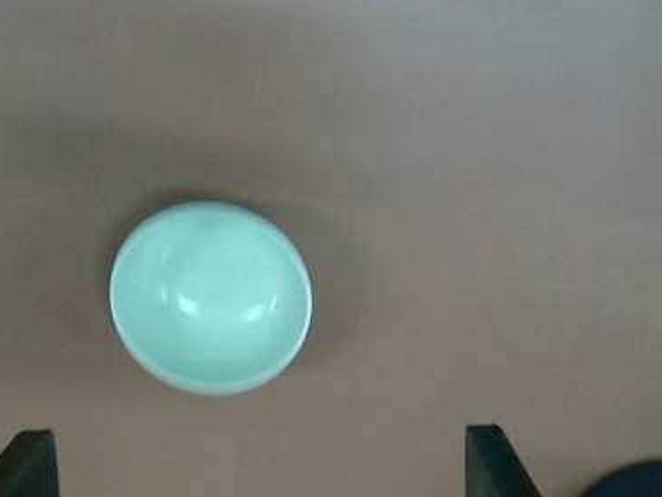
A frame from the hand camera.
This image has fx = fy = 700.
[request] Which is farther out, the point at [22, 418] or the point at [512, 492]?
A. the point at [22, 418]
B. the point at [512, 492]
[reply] A
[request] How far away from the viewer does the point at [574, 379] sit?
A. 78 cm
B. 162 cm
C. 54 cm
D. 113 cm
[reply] C
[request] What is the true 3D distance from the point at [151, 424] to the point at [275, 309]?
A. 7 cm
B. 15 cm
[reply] B
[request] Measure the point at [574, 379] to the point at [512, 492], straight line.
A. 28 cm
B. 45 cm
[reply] B
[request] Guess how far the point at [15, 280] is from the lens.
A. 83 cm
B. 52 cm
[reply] B
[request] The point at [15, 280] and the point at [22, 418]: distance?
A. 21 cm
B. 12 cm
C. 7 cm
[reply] B
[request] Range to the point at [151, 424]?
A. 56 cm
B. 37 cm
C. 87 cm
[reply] A
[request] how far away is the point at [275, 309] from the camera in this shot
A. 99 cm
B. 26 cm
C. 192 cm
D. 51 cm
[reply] D
